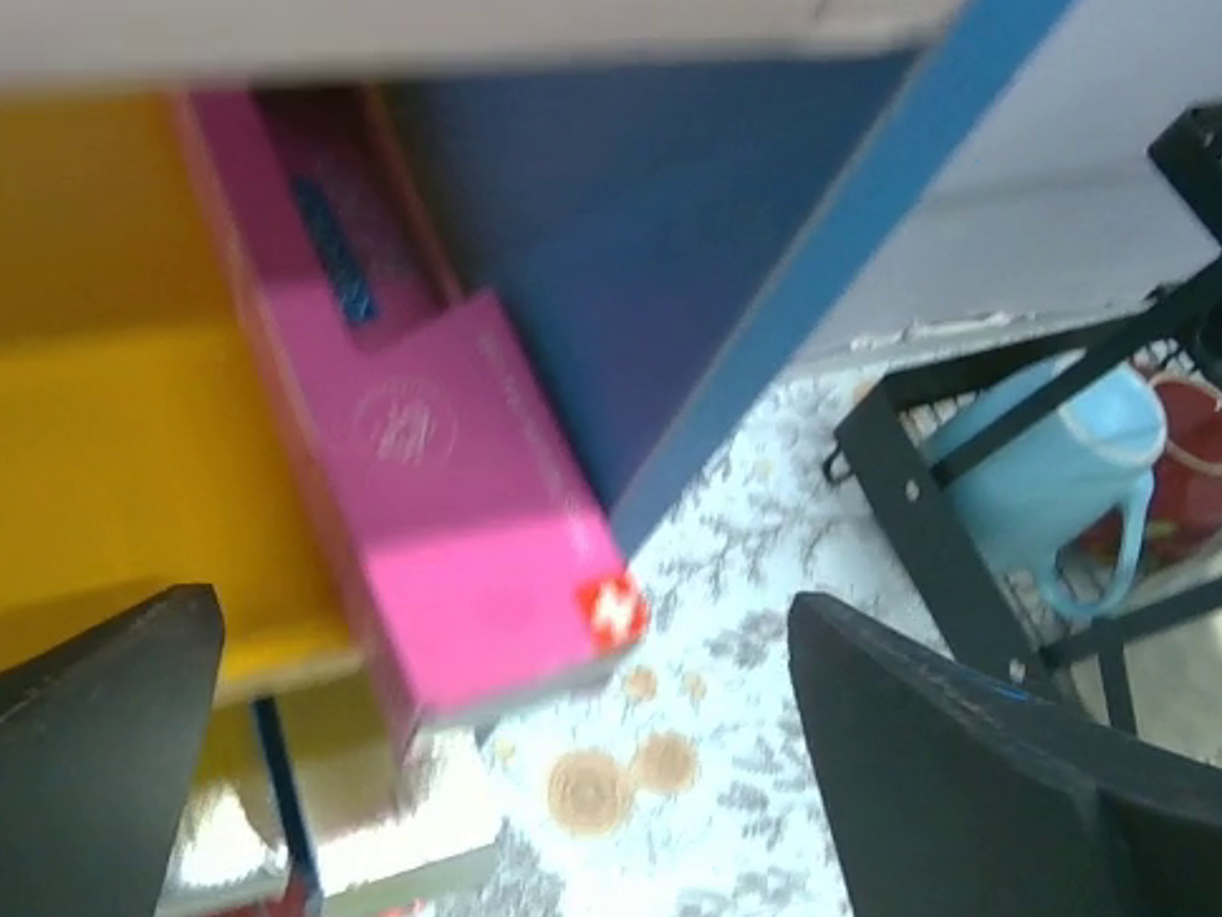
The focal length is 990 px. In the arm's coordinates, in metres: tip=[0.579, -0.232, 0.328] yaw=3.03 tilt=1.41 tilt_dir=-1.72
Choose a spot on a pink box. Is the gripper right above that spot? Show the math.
Pink box: pixel (488, 589)
Where the gripper would land: (501, 611)
Offset right in the image ≈ -0.004 m
Offset up in the image ≈ -0.001 m
Image right, in the arm's axes = (cos(yaw), sin(yaw)) = (cos(3.03), sin(3.03)) = (-0.994, 0.111)
Image up, in the arm's axes = (-sin(yaw), cos(yaw)) = (-0.111, -0.994)
Move = offset right × image right + offset up × image up = -0.004 × (-0.994, 0.111) + (-0.001) × (-0.111, -0.994) = (0.004, 0.001) m
Target = tip + move = (0.579, -0.232) + (0.004, 0.001) = (0.583, -0.231) m
Length of the move = √(0.004² + 0.001²) = 0.004 m
Lined up (within 0.02 m)? 0.004 < 0.02, so yes
